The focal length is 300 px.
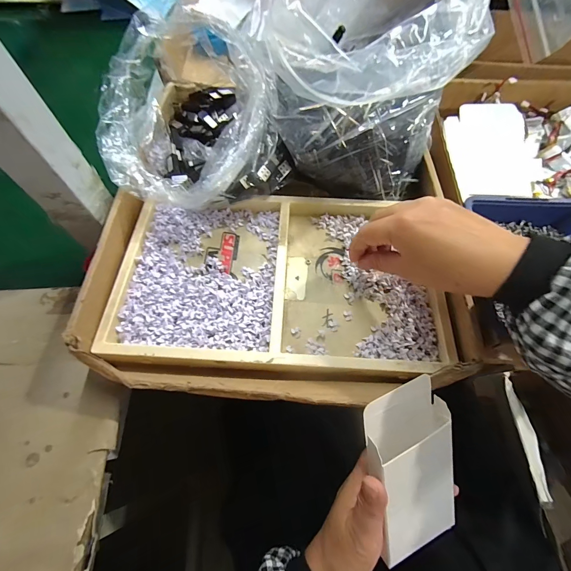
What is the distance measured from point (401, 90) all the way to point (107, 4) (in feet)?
2.546

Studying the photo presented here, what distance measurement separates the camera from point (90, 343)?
0.261m

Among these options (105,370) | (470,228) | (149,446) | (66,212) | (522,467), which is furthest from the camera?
(149,446)

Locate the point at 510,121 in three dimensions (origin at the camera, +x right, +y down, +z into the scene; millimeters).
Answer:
(297, -216, 391)

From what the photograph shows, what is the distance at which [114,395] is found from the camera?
0.277 m

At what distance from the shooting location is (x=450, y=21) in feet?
0.783

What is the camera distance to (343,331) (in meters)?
0.293

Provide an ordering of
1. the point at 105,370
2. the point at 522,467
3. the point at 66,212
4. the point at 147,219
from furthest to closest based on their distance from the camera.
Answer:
1. the point at 522,467
2. the point at 147,219
3. the point at 66,212
4. the point at 105,370

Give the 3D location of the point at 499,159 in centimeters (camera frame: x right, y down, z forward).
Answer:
(27.5, -16.1, 38.0)

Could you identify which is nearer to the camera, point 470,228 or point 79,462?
point 470,228

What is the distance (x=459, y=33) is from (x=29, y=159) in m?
0.353

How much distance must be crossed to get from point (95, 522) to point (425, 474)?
0.864 feet

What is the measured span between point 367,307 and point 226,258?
0.162 meters

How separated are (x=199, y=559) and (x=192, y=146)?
0.961 meters

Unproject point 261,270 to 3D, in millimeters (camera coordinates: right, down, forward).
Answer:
(-26, -16, 319)

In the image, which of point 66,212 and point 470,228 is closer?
point 470,228

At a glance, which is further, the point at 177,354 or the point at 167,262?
the point at 167,262

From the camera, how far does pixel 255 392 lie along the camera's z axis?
0.249m

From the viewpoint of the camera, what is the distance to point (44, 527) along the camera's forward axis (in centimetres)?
23.2

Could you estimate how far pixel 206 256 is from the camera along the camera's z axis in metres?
0.332

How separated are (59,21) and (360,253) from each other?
0.882 meters

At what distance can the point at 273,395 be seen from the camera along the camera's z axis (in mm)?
244

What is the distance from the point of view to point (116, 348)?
0.860 ft
